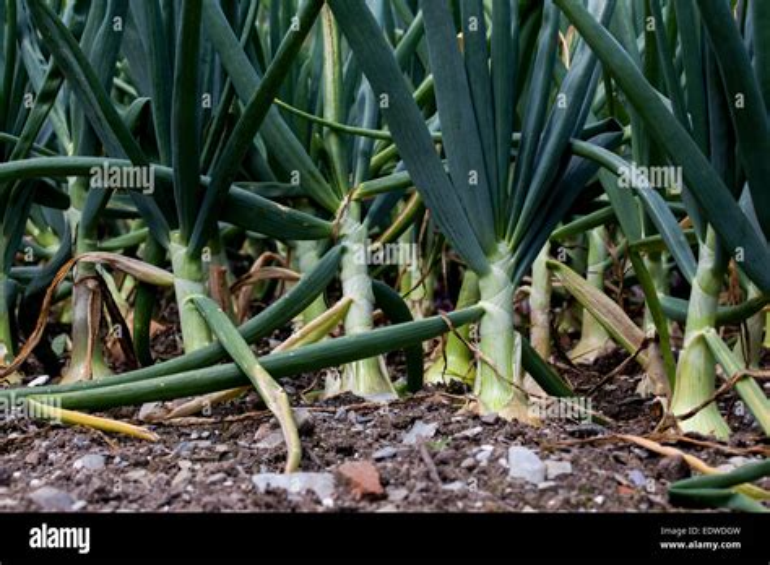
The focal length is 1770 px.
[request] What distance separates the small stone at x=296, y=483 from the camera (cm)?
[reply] 102.3 cm
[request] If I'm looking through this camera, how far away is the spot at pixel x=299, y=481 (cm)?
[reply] 102.4 cm
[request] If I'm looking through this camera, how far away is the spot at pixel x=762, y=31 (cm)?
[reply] 107.4 cm
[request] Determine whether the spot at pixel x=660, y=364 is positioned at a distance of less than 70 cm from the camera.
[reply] no
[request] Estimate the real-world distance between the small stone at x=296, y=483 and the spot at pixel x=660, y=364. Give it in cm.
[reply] 32.0 cm
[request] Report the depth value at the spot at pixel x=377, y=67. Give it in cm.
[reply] 110.2 cm
